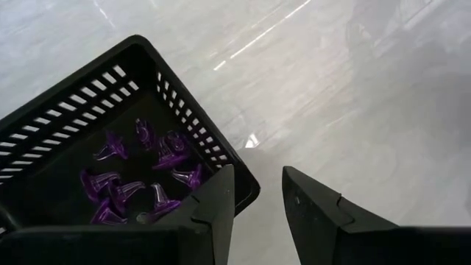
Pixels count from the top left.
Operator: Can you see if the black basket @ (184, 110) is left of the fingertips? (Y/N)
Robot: Y
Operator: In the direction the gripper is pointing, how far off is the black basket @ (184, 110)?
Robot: 4.9 cm
